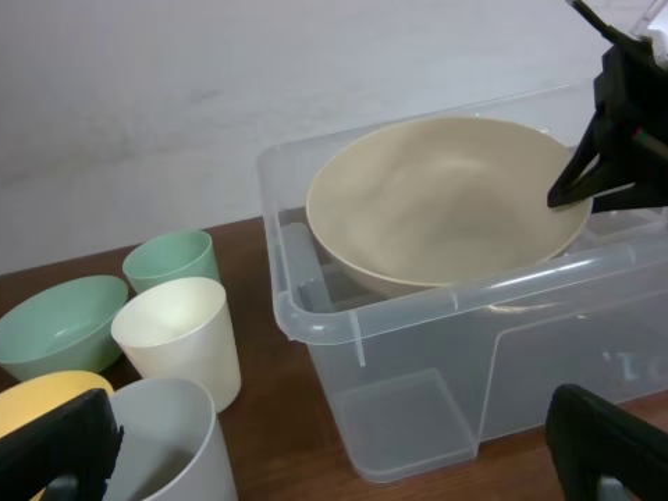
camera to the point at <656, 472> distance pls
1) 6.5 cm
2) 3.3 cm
1)
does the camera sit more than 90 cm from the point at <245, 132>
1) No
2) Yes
1)
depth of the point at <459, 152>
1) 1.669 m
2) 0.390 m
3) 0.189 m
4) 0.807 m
2)
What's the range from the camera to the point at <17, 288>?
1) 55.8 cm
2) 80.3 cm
1)
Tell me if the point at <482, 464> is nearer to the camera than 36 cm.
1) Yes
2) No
1)
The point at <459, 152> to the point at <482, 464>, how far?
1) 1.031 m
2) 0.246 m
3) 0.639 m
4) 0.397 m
2)
